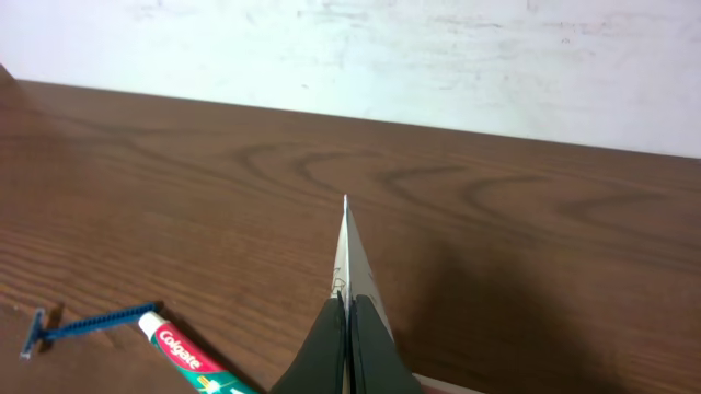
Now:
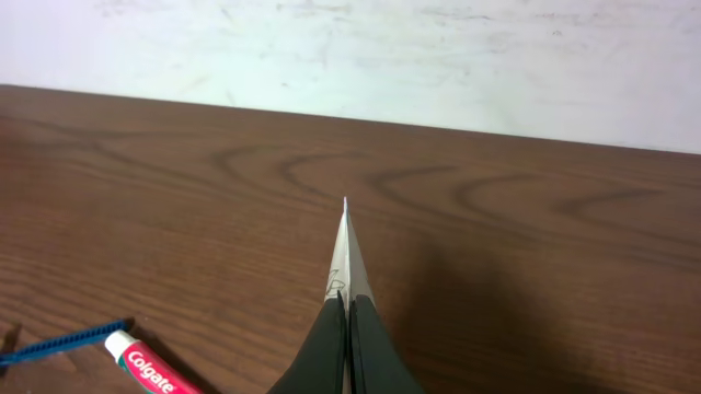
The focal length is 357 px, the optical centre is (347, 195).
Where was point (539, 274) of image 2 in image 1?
[541, 271]
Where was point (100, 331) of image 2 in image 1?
[133, 311]
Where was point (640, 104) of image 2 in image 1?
[647, 110]
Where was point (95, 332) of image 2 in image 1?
[130, 312]
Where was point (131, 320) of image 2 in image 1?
[161, 303]
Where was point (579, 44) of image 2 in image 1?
[587, 52]
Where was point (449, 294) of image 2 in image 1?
[454, 288]
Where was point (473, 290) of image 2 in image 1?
[477, 285]
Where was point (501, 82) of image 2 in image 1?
[510, 87]
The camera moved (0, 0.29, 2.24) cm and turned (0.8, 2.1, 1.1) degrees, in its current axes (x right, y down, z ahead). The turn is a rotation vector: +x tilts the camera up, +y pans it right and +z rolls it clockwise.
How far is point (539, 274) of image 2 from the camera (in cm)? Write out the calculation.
Same point in image 1: (541, 271)
Lens distortion: small
With the camera's turn undone = (541, 271) rotated by (-0.8, -2.1, -1.1) degrees = (526, 271)
Parallax in x = 526 − 539 = -13 px
Pixels from centre = 526 − 347 = 179 px
Depth = (focal length × move right − pixels from centre × move ahead) / parallax = (357 × 0 − 179 × 2.24) / (-13) = (0 − 400.96) / (-13) = -400.96 / (-13) = 30.8 cm
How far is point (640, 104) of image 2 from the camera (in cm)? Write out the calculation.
Same point in image 1: (647, 110)
Lens distortion: small
With the camera's turn undone = (647, 110) rotated by (-0.8, -2.1, -1.1) degrees = (623, 112)
Parallax in x = 623 − 640 = -17 px
Pixels from centre = 623 − 347 = 276 px
Depth = (focal length × move right − pixels from centre × move ahead) / parallax = (357 × 0 − 276 × 2.24) / (-17) = (0 − 618.24) / (-17) = -618.24 / (-17) = 36.4 cm
